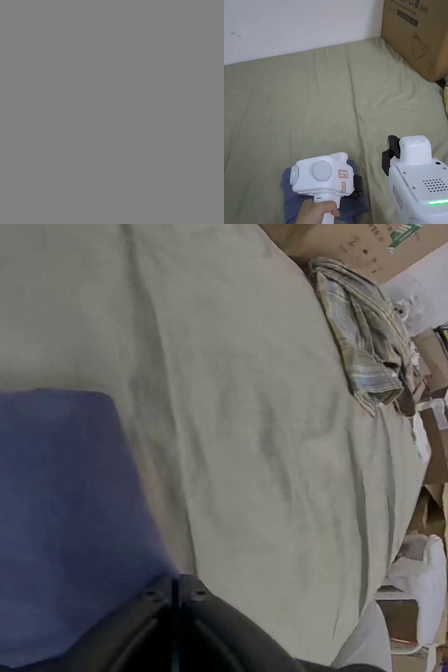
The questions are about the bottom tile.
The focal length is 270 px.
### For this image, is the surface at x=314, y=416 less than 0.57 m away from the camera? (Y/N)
Y.

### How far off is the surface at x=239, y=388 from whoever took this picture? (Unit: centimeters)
Around 21.3 cm.

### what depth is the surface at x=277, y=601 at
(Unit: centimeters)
Around 17.2 cm.

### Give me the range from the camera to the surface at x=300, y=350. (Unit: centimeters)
Around 31.4 cm.

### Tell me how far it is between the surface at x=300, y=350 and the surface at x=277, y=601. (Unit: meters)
Around 0.275 m.

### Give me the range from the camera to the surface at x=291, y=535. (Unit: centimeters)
Around 19.9 cm.

